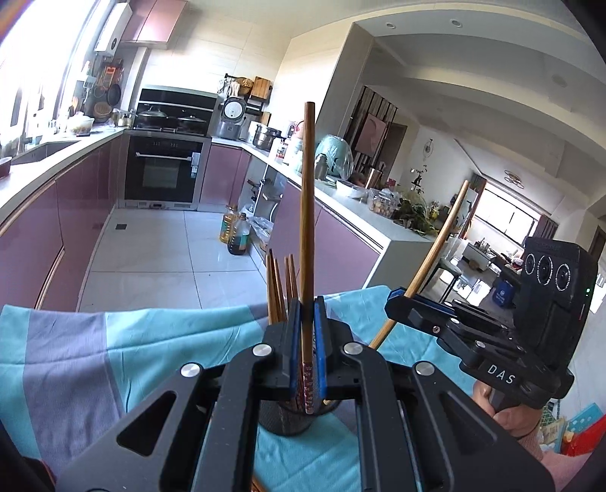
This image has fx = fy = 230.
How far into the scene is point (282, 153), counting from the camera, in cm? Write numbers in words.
one hundred eighty-eight centimetres
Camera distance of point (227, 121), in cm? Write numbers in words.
two hundred nineteen centimetres
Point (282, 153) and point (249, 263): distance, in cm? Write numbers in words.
ninety-six centimetres
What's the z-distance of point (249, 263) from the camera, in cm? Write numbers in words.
one hundred eighty-seven centimetres
